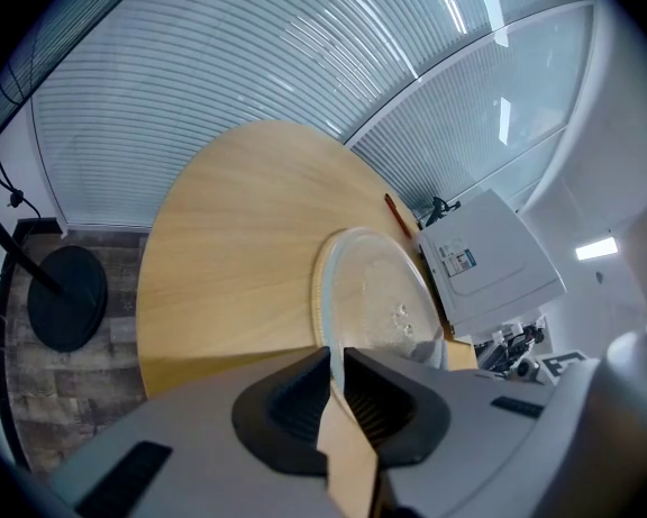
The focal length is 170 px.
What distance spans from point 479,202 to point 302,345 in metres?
0.490

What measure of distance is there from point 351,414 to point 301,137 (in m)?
0.395

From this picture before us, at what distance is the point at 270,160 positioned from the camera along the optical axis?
0.584ft

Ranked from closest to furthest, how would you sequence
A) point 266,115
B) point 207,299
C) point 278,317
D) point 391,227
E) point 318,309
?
point 207,299
point 278,317
point 318,309
point 391,227
point 266,115

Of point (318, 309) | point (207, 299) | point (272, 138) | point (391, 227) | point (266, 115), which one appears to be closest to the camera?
point (207, 299)

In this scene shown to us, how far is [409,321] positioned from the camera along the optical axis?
19.4 cm

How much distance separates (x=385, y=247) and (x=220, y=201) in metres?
0.207

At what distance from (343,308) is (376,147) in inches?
29.26

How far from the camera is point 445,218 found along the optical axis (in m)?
0.381

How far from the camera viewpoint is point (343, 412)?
0.099 m

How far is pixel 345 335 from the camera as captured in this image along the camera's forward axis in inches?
5.06

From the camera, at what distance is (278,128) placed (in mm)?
237

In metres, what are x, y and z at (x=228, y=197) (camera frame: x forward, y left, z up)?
(0.118, 0.073, 0.048)

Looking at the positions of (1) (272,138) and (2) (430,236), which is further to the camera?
(2) (430,236)

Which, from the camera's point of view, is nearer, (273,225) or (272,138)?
(273,225)

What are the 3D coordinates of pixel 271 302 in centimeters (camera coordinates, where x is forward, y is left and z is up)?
(10.2, 3.3, -2.7)

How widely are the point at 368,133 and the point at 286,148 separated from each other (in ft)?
1.727

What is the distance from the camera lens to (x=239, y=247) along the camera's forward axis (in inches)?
4.17

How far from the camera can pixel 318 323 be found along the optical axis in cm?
11.9

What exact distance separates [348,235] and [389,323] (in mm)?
105

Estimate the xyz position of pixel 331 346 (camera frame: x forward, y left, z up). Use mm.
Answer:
(120, -6, -67)

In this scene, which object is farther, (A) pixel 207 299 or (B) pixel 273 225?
(B) pixel 273 225

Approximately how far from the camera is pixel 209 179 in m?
0.113
